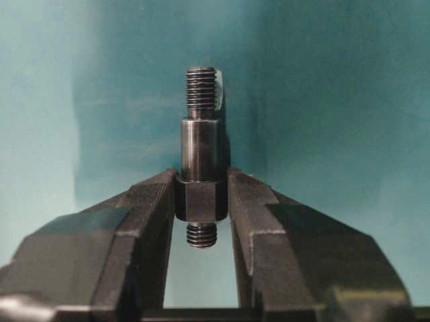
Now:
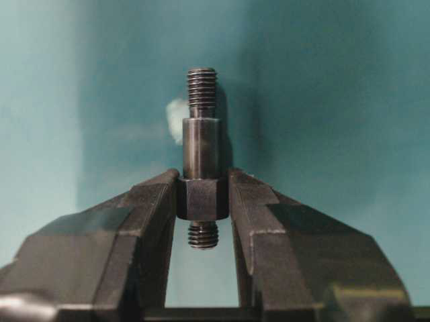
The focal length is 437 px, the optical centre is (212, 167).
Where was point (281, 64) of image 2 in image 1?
[312, 21]
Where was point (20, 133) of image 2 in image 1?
[21, 94]
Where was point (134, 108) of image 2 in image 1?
[146, 68]
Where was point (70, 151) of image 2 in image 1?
[76, 115]
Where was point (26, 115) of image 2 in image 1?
[28, 74]
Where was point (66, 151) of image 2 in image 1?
[73, 114]
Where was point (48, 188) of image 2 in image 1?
[53, 155]
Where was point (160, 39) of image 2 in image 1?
out of view
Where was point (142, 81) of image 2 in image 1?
[156, 38]
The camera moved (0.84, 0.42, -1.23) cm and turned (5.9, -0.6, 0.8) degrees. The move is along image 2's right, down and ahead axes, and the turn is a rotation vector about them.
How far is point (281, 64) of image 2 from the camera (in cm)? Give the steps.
In image 1: (312, 21)
Lens distortion: small
Without the rotation = (312, 21) rotated by (-5.9, 0.6, -0.8) degrees = (312, 68)
Parallax in x = 312 - 281 = 31 px
Pixels from centre = 312 - 212 = 100 px
Depth = (focal length × move right - pixels from centre × move ahead) / parallax = (437 × 0.84 - 100 × (-1.23)) / 31 = (367.08 - (-123)) / 31 = 490.08 / 31 = 15.8 cm
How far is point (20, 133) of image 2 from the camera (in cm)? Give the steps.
In image 1: (21, 94)
Lens distortion: small
Without the rotation = (21, 94) rotated by (-5.9, 0.6, -0.8) degrees = (28, 142)
Parallax in y = 142 - 133 = 9 px, too small to triangulate
Estimated depth ≈ 16.5 cm
